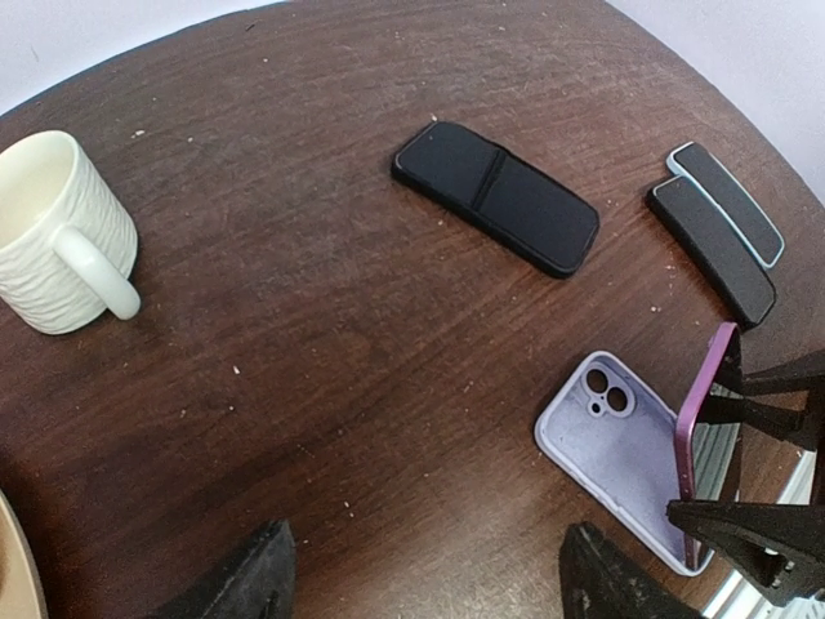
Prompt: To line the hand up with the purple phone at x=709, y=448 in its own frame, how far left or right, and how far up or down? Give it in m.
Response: 0.125 m right, 0.029 m down

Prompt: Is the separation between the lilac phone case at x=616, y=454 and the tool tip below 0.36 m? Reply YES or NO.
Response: YES

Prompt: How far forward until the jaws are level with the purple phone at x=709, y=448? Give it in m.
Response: 0.060 m

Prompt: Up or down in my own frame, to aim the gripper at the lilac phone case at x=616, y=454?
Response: down

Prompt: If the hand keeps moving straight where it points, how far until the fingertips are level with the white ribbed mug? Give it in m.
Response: 0.102 m

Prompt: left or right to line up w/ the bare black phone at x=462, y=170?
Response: right

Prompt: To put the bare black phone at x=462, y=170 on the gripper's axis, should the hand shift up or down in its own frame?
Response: up

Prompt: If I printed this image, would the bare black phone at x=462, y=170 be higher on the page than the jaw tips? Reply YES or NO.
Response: YES

